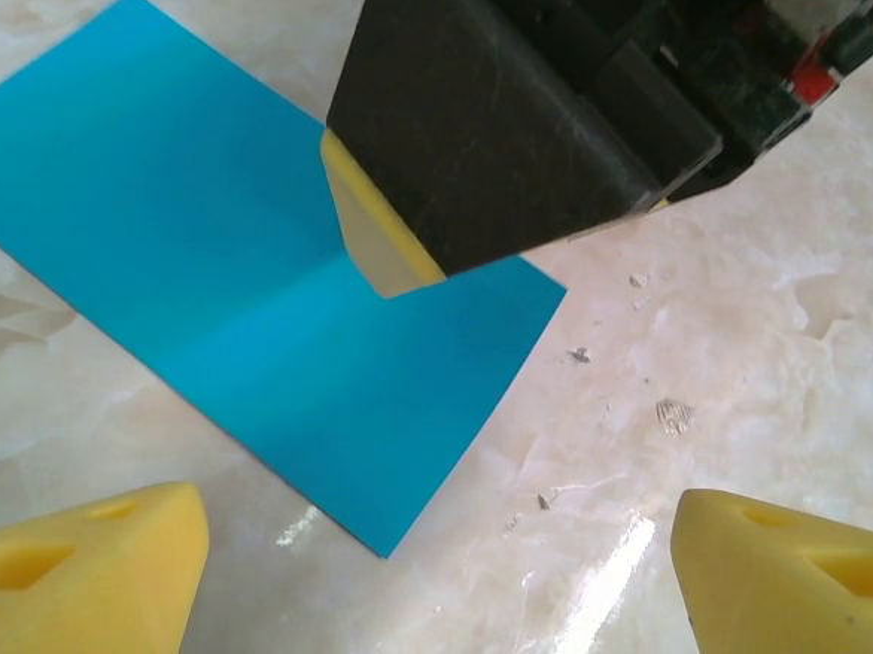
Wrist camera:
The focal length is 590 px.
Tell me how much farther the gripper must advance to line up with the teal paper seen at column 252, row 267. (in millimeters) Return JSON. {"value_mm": 112}
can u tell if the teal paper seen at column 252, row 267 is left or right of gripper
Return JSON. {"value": "left"}
